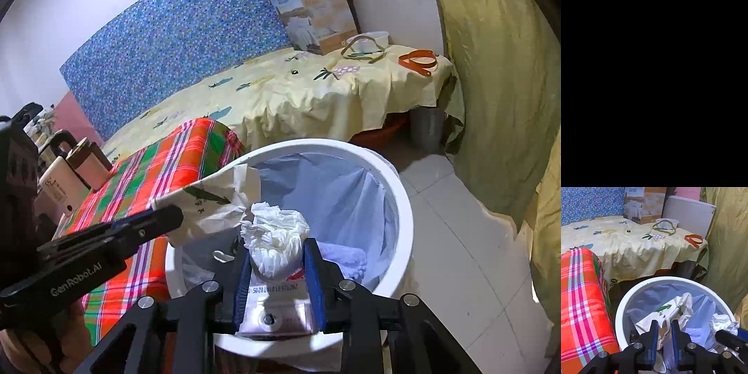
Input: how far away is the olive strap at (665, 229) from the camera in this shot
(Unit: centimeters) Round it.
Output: 98
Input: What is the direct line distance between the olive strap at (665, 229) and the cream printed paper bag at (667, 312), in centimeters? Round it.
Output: 98
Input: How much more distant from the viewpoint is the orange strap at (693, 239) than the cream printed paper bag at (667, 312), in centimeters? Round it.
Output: 69
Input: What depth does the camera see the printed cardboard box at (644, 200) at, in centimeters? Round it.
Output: 94
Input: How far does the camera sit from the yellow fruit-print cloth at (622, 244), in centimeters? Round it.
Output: 57
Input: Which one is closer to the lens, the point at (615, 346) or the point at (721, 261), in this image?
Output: point at (615, 346)
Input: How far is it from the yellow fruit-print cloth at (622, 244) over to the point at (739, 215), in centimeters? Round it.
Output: 81
